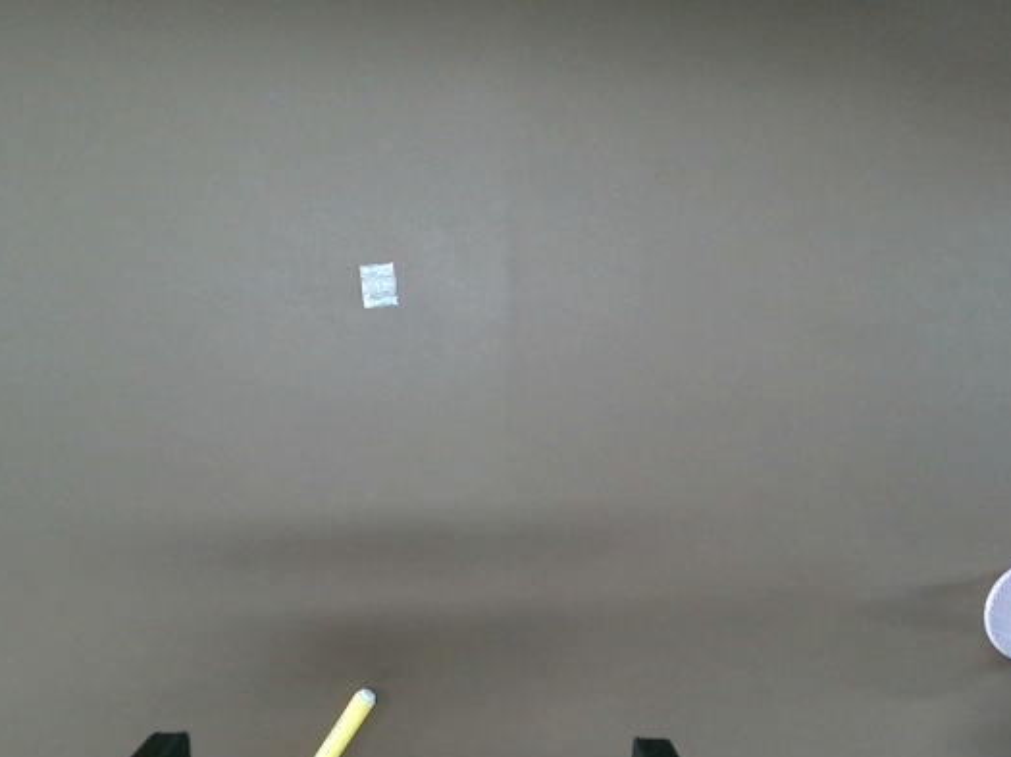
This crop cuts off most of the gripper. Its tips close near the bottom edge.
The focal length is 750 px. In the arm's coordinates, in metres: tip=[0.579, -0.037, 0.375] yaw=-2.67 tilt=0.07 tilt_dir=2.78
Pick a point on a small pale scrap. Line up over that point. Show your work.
Small pale scrap: pixel (380, 287)
Where the gripper would land: (421, 483)
Gap right in the picture: about -0.026 m
Gap up in the picture: about 0.139 m
Picture right, in the arm's axes = (cos(yaw), sin(yaw)) = (cos(-2.67), sin(-2.67)) = (-0.891, -0.454)
Picture up, in the arm's axes = (-sin(yaw), cos(yaw)) = (0.454, -0.891)
Move = gap right * picture right + gap up * picture up = -0.026 * (-0.891, -0.454) + 0.139 * (0.454, -0.891) = (0.086, -0.112) m
Goal = tip + move = (0.579, -0.037) + (0.086, -0.112) = (0.665, -0.149) m
Length of the move = sqrt(0.086^2 + (-0.112)^2) = 0.141 m
Already lined up (within 0.02 m)? 0.141 >= 0.02, so no
